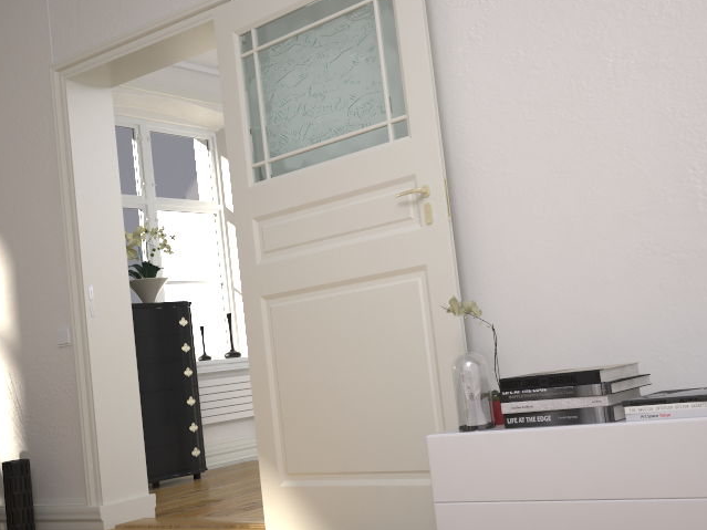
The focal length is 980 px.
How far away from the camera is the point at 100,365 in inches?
188

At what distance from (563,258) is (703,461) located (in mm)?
981

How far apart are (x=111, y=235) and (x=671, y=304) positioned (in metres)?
2.94

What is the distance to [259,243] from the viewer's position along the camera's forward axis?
3970 millimetres

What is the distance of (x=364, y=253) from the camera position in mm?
3557

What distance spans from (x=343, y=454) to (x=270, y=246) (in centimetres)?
87

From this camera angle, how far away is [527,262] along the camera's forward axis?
10.8 ft

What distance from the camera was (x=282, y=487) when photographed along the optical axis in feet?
12.7

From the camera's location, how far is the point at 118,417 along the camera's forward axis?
4.81 m

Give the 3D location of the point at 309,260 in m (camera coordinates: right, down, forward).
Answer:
(-0.17, -0.02, 3.76)

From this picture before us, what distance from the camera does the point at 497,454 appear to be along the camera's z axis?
109 inches

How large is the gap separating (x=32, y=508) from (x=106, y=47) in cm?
221

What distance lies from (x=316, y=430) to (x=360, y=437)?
0.74 feet

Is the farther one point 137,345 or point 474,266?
point 137,345

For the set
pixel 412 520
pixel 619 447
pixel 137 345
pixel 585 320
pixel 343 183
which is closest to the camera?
pixel 619 447

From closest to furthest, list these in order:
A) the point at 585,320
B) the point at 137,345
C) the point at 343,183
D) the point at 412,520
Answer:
1. the point at 585,320
2. the point at 412,520
3. the point at 343,183
4. the point at 137,345

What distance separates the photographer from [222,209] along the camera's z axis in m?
8.67

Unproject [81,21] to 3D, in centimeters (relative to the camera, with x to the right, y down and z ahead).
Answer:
(-129, -116, 480)

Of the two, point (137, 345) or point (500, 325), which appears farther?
point (137, 345)

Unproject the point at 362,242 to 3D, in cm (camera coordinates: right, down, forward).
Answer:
(3, -8, 356)

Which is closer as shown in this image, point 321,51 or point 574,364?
point 574,364

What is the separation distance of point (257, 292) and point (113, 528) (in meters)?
1.52

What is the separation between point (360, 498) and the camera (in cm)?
358
